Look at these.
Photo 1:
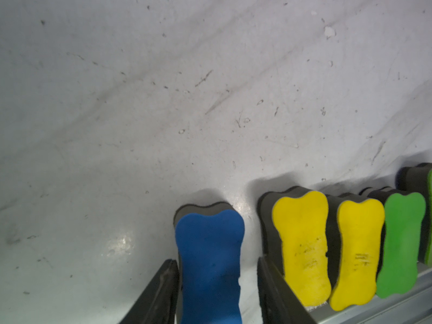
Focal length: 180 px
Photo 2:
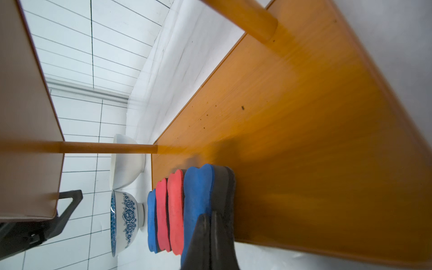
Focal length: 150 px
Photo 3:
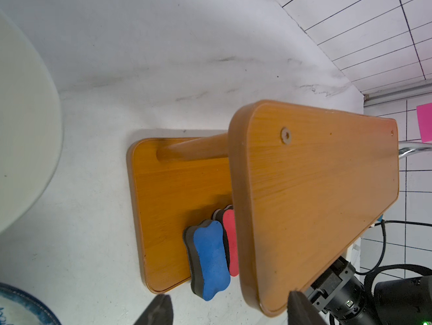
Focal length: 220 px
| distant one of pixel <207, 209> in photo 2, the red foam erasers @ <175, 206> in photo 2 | red foam erasers @ <175, 206> in photo 2 |
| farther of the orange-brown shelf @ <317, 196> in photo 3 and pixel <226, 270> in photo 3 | pixel <226, 270> in photo 3 |
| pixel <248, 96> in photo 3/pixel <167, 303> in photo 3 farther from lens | pixel <248, 96> in photo 3 |
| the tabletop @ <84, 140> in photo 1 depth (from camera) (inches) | 3.5 |
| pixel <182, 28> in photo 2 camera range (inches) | 9.9 |
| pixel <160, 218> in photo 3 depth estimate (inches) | 8.2 |
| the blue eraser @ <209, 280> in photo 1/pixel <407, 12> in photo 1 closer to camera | blue eraser @ <209, 280> in photo 1 |
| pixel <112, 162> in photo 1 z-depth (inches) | 3.7 |
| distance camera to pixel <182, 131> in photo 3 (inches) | 9.5 |
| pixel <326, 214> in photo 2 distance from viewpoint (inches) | 2.9 |
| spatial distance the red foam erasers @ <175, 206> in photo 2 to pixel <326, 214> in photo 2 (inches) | 4.7 |
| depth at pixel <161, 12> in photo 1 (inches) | 3.5 |
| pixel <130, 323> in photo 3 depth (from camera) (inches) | 7.6 |
